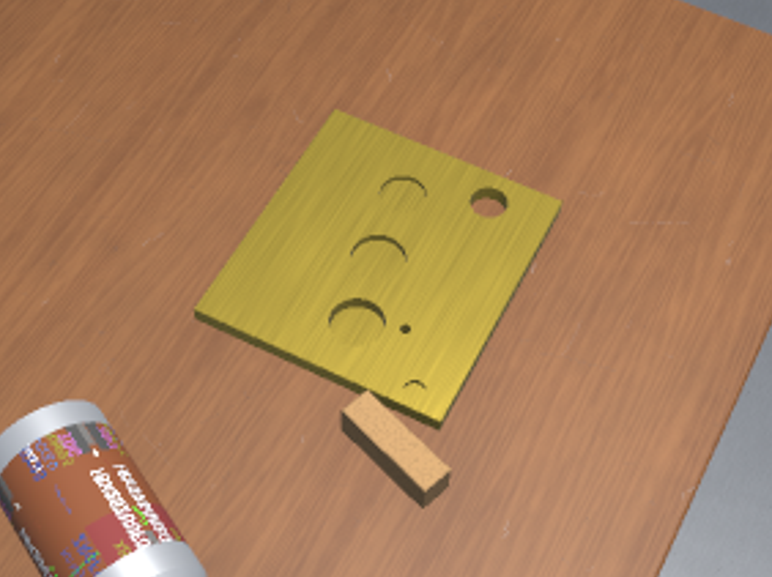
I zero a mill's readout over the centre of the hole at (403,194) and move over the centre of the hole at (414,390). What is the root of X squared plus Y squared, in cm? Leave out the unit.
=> 13.7
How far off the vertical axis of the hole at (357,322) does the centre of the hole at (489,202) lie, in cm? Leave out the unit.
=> 11.8
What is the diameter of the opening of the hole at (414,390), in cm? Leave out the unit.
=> 1.3
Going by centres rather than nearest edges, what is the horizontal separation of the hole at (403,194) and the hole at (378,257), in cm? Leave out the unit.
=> 5.0
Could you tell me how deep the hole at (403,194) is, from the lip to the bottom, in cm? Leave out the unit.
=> 0.4
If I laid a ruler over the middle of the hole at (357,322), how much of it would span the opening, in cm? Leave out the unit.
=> 3.3
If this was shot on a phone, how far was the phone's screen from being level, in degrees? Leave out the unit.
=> 34
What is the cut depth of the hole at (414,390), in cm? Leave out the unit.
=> 0.4
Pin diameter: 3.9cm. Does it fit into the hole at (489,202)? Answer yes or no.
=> No.
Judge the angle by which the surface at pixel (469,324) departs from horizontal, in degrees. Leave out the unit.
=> 0
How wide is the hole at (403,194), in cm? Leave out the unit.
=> 2.9
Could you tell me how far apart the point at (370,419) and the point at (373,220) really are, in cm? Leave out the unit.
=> 14.4
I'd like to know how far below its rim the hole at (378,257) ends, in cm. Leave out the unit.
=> 0.5
